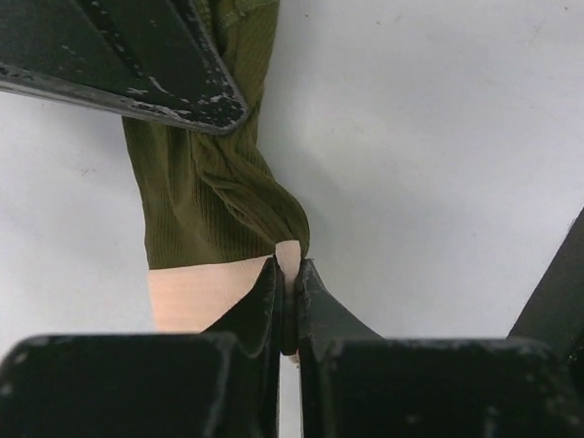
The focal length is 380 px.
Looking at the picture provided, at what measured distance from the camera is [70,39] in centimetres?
9.1

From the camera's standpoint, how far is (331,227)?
0.189 m

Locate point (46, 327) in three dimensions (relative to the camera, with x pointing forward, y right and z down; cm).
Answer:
(30.4, -19.6, 8.6)

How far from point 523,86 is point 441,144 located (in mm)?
36

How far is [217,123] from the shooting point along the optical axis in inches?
5.21

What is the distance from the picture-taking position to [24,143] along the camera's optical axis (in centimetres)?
27.3

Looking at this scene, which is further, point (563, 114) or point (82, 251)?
point (82, 251)

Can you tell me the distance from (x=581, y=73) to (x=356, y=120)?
8.5 cm

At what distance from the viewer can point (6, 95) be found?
0.270 metres

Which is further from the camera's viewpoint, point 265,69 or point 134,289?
point 134,289

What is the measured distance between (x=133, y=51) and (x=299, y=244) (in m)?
0.092

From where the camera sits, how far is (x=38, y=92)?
0.092 m

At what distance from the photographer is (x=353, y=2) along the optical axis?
16.4 cm

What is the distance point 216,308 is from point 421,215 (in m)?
0.112

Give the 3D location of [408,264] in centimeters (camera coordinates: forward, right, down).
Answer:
(17.6, 5.4, 2.1)

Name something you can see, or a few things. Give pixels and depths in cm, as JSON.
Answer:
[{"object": "pale smooth waistband", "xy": [189, 298], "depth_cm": 21.0}]

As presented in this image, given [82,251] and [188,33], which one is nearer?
[188,33]

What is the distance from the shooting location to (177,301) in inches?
8.44
